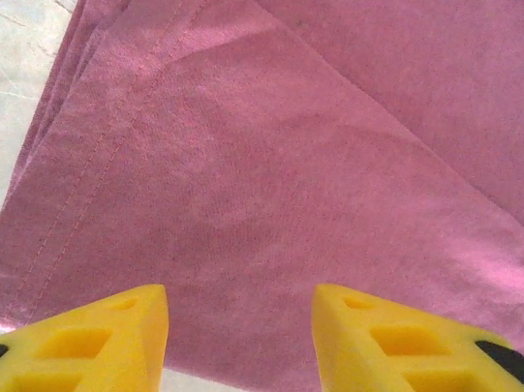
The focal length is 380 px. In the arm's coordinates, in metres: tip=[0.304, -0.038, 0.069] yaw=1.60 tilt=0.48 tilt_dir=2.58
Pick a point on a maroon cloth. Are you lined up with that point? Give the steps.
Maroon cloth: at (279, 110)
Spot straight below the gripper: (200, 246)
Error right in the image ≈ 0.031 m
Error up in the image ≈ 0.050 m
Image right, in the arm's axes = (cos(yaw), sin(yaw)) = (cos(1.60), sin(1.60)) = (-0.029, 1.000)
Image up, in the arm's axes = (-sin(yaw), cos(yaw)) = (-1.000, -0.029)
Move = error right · image right + error up · image up = 0.031 · (-0.029, 1.000) + 0.050 · (-1.000, -0.029) = (-0.051, 0.030) m
Target = tip + move = (0.304, -0.038) + (-0.051, 0.030) = (0.253, -0.008) m
Distance to move = √((-0.051)² + 0.030²) = 0.059 m
Lined up (within 0.02 m)? 0.059 ≥ 0.02, so no
